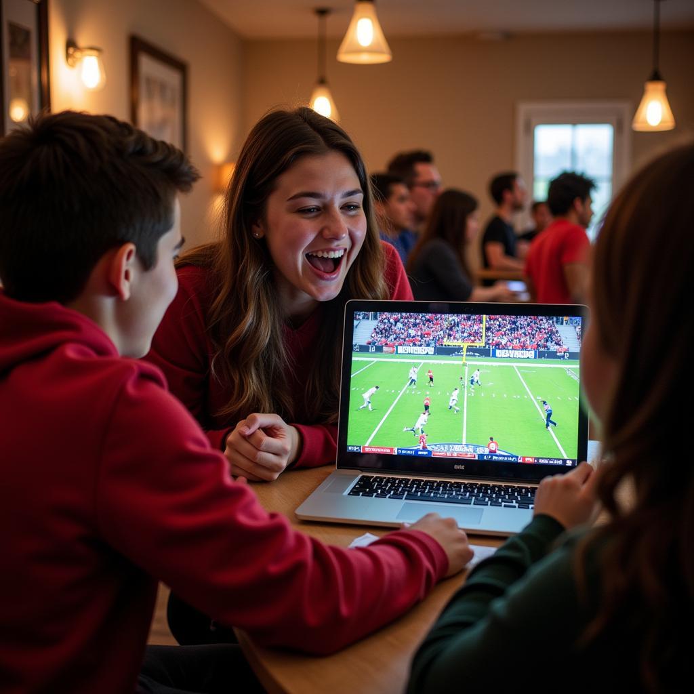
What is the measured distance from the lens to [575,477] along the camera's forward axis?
0.93 m

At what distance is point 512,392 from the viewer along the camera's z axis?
4.15 feet

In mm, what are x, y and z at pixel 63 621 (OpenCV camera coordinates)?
(-279, 270, 788)

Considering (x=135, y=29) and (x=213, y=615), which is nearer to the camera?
(x=213, y=615)

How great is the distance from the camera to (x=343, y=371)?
52.9 inches

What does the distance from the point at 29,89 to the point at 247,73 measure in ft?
12.4

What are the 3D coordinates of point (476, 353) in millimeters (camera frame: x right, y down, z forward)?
(209, 10, 1302)

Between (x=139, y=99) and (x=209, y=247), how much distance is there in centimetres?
357

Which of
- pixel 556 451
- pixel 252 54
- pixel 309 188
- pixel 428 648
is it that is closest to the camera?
pixel 428 648

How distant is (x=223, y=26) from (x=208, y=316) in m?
5.66

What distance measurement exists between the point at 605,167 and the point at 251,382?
625cm

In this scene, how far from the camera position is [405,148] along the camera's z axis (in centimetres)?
715

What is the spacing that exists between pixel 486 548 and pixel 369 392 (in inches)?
14.8

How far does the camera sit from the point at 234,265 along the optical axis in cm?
159

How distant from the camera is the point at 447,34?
6895mm

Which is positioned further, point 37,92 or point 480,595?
point 37,92

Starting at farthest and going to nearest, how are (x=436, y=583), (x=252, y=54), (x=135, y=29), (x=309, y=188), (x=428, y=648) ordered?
(x=252, y=54) > (x=135, y=29) > (x=309, y=188) > (x=436, y=583) > (x=428, y=648)

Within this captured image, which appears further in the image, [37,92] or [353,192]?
[37,92]

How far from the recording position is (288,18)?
641 centimetres

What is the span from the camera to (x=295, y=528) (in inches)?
44.0

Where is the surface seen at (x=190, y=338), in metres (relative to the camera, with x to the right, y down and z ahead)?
(-0.30, -0.02, 1.52)

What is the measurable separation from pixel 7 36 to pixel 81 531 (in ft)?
11.0

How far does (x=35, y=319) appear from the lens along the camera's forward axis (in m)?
0.82
